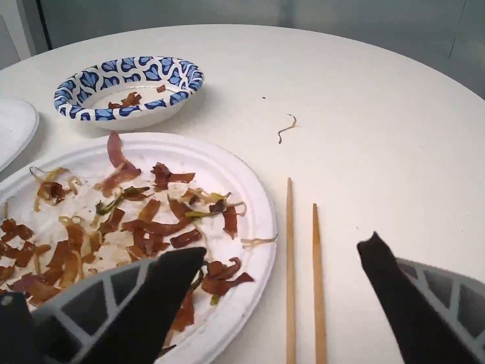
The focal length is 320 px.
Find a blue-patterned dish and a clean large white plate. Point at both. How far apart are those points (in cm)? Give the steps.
Blue-patterned dish: pixel (83, 97), depth ≈ 39.2 cm
Clean large white plate: pixel (8, 122), depth ≈ 37.1 cm
Gap across the image ≈ 10.7 cm
Depth gap = 39.2 − 37.1 = 2.1 cm
Distance = √(gap across the image² + depth gap²) = √(10.7² + 2.1²) = 10.9 cm
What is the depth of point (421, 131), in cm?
38.5
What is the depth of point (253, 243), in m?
0.21
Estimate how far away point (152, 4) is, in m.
0.92
